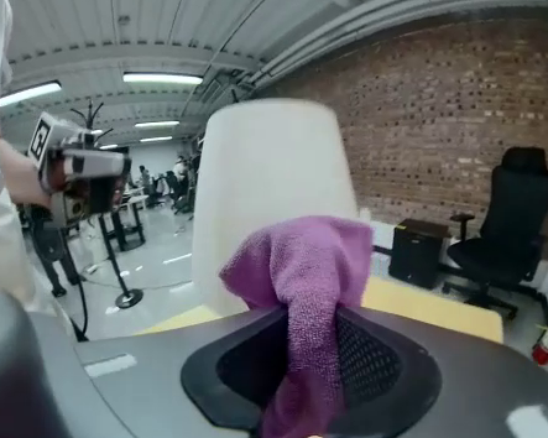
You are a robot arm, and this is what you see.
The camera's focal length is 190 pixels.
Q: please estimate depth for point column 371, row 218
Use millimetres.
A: approximately 1966 millimetres
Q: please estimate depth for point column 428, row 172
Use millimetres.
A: approximately 1328 millimetres
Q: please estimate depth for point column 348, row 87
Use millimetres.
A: approximately 1793 millimetres
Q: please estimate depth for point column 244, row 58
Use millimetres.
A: approximately 2562 millimetres
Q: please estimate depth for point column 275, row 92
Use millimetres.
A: approximately 2903 millimetres
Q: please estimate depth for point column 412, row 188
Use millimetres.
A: approximately 1495 millimetres
